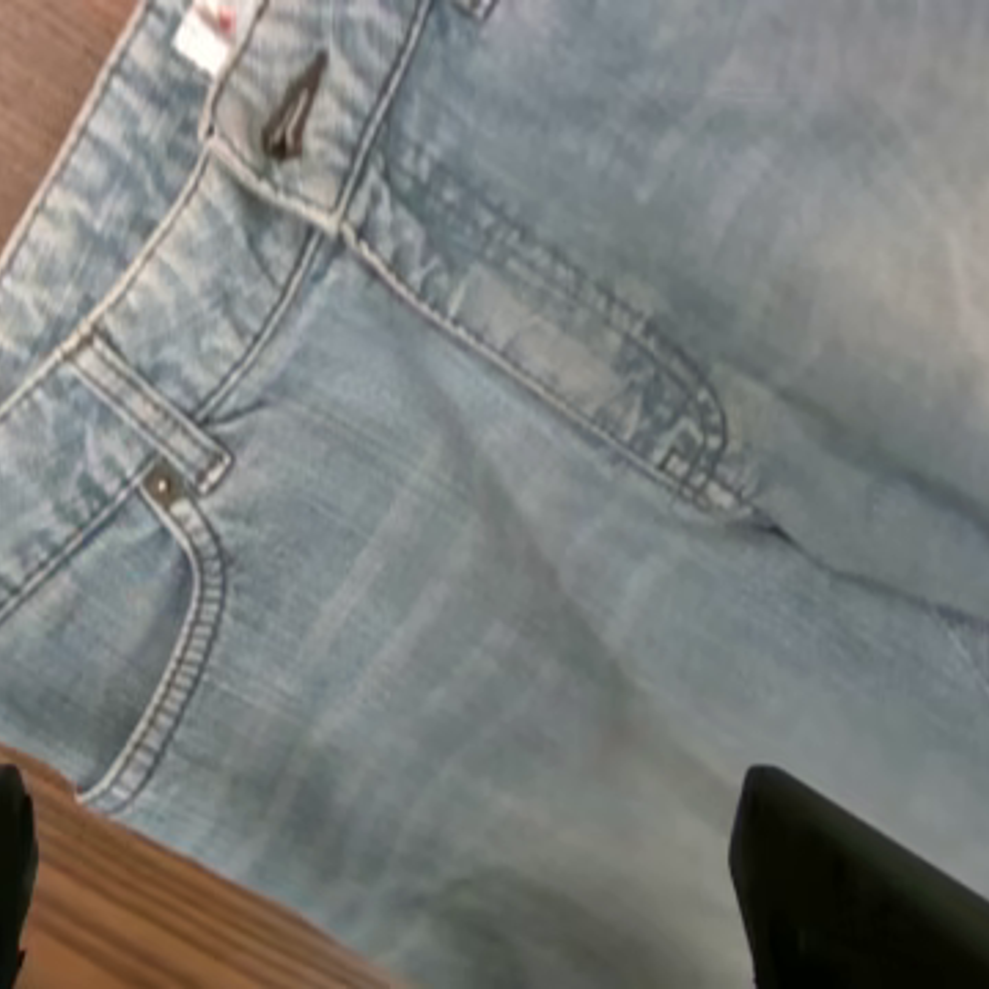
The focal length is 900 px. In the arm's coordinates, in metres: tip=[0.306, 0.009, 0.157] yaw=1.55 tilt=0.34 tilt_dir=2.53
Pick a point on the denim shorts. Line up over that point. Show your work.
Denim shorts: pixel (589, 421)
Going straight down, the gripper lands at: (275, 509)
Gap right in the image ~ 0.097 m
Gap up in the image ~ 0.025 m
Image right, in the arm's axes = (cos(yaw), sin(yaw)) = (cos(1.55), sin(1.55)) = (0.021, 1.000)
Image up, in the arm's axes = (-sin(yaw), cos(yaw)) = (-1.000, 0.021)
Move = gap right * image right + gap up * image up = 0.097 * (0.021, 1.000) + 0.025 * (-1.000, 0.021) = (-0.023, 0.098) m
Goal = tip + move = (0.306, 0.009) + (-0.023, 0.098) = (0.283, 0.107) m
Distance to move = sqrt((-0.023)**2 + 0.098**2) = 0.101 m
Lined up already (within 0.02 m)? 0.101 >= 0.02, so no
